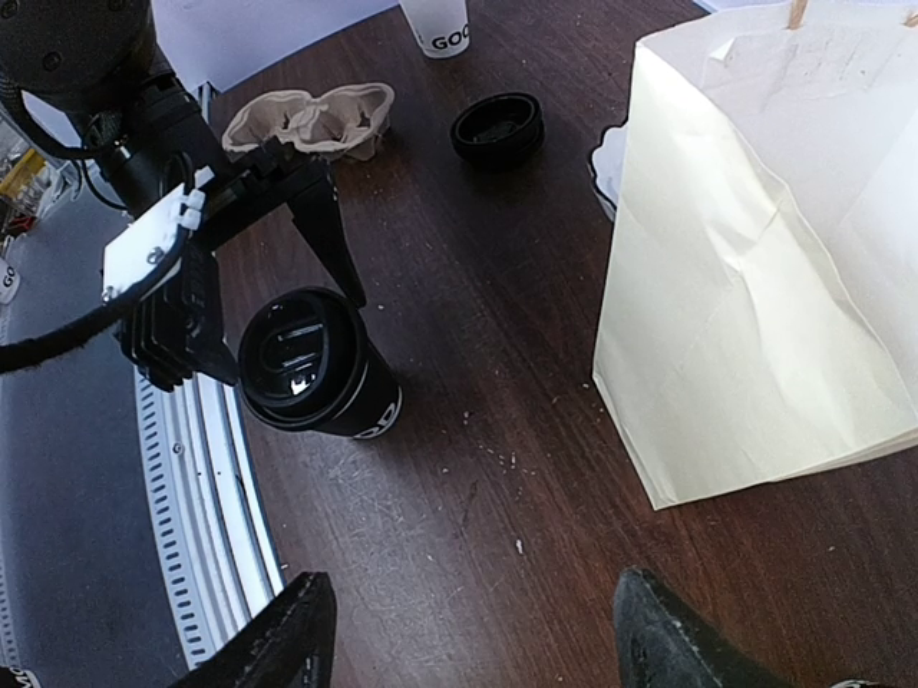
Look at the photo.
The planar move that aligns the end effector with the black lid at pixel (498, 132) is 28 millimeters right and 94 millimeters up.
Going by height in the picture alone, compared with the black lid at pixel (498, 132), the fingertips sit lower.
